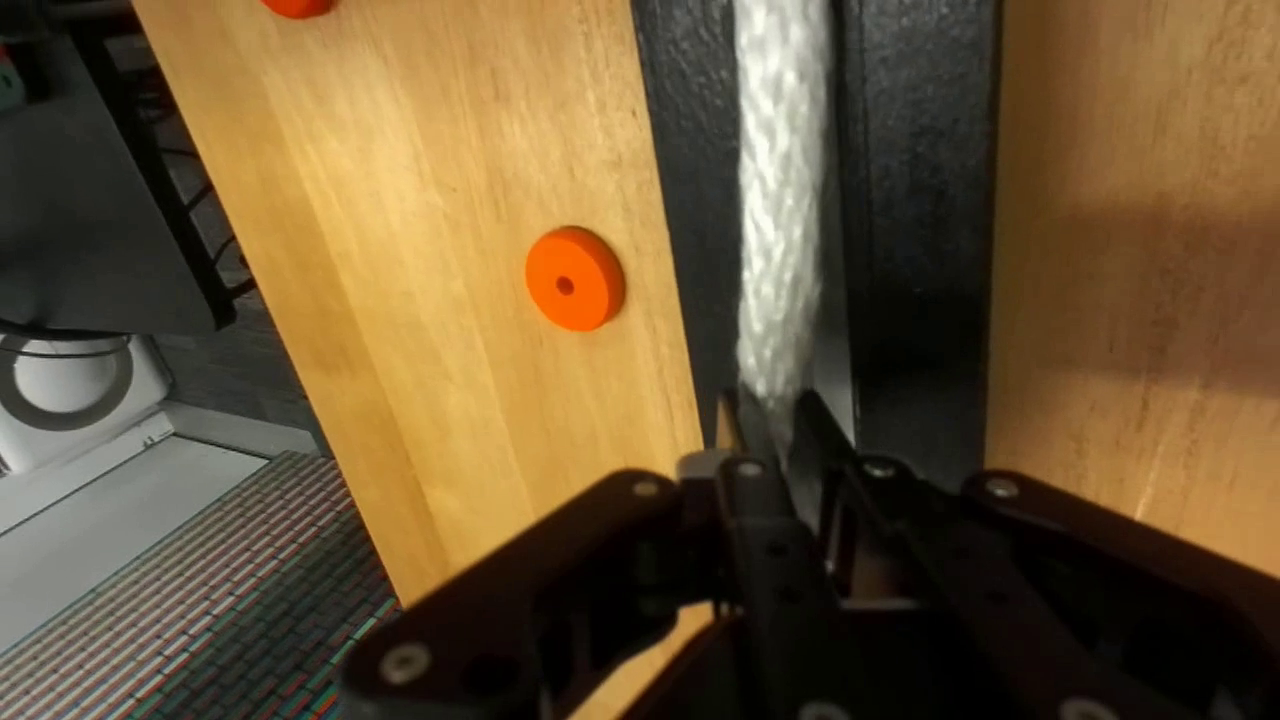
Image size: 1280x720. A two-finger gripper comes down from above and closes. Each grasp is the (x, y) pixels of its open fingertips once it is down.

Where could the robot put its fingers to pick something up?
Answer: [[529, 210], [628, 340]]

